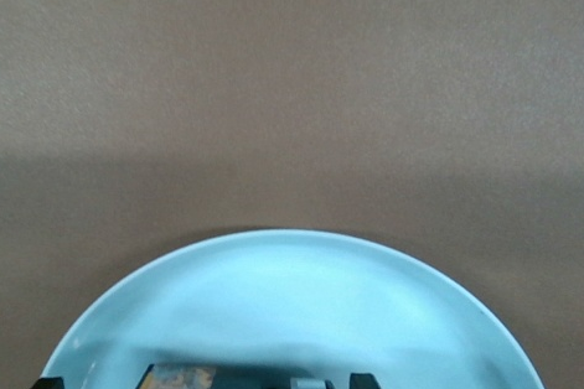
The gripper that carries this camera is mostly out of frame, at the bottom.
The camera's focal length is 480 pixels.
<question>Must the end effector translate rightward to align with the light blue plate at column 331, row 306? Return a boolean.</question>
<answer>True</answer>
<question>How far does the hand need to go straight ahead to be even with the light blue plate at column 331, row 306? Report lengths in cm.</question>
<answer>Approximately 1.0 centimetres</answer>
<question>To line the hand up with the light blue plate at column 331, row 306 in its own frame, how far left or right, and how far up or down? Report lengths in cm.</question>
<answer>Right: 4.3 centimetres, then up: 2.5 centimetres</answer>
